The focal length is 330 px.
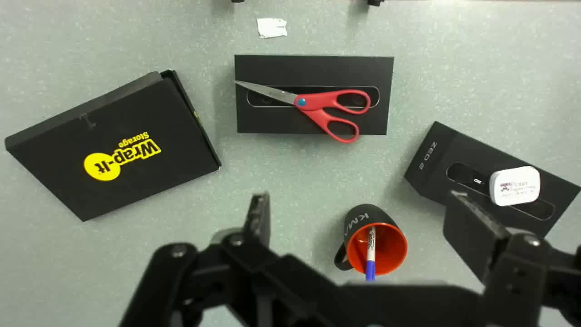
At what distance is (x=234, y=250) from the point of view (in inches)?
4.35

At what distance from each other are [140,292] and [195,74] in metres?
0.452

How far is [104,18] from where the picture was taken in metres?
0.474

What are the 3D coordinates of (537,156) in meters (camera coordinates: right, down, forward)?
(0.385, -0.014, 0.522)

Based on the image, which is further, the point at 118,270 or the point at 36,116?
the point at 118,270

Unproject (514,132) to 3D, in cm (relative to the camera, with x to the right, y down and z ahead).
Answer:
(34.2, -4.9, 51.2)

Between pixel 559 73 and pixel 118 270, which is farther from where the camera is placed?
pixel 118 270

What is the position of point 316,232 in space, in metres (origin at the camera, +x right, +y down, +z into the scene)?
(0.042, 0.118, 0.580)

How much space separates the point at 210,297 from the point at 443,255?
22.19 inches

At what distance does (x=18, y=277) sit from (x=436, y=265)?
0.769 metres

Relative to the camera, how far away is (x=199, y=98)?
1.672 feet

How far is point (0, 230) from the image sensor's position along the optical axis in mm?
591

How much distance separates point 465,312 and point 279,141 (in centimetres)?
45.7

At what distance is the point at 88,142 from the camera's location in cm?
49.1

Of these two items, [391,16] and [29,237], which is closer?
[391,16]

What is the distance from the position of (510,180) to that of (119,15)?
58.2 cm

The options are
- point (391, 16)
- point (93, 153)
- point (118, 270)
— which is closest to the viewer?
point (391, 16)

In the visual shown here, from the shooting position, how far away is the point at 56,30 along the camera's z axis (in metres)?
0.480

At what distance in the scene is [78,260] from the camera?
1.999 ft

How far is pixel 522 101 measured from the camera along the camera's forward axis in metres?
0.498

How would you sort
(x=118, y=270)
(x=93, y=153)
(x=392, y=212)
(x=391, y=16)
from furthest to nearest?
1. (x=118, y=270)
2. (x=392, y=212)
3. (x=93, y=153)
4. (x=391, y=16)

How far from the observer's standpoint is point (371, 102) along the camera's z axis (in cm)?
43.6

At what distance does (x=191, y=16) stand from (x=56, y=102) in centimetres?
25.3
